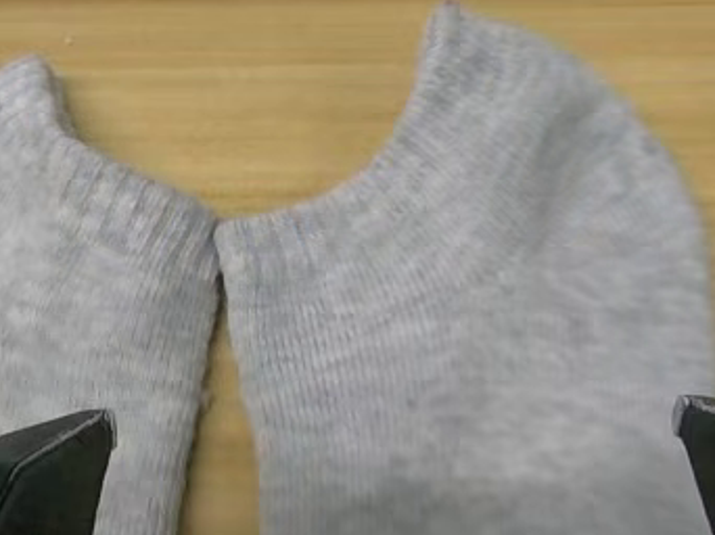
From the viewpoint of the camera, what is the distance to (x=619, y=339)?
147 millimetres

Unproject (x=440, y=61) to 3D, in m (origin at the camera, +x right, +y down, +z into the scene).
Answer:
(0.017, -0.042, 0.173)

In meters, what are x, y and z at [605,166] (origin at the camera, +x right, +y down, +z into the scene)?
(0.049, -0.020, 0.167)

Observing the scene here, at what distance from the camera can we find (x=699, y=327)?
0.147m

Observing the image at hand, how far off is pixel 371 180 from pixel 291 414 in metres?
0.050

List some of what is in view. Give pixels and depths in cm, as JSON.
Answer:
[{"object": "outer grey sock", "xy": [496, 473], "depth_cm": 13.3}]

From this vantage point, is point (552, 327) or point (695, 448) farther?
point (552, 327)

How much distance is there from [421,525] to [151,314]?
0.059m

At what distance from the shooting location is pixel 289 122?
183 mm

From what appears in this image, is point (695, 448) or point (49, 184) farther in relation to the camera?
point (49, 184)

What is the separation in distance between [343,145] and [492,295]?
0.166 ft

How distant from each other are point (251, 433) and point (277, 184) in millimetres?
57

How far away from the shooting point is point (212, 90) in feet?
0.619

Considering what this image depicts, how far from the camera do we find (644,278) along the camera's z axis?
15.2cm

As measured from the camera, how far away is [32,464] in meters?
0.075

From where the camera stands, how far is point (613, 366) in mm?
144

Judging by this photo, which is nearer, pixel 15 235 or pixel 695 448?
pixel 695 448

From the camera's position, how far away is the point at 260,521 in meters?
0.131
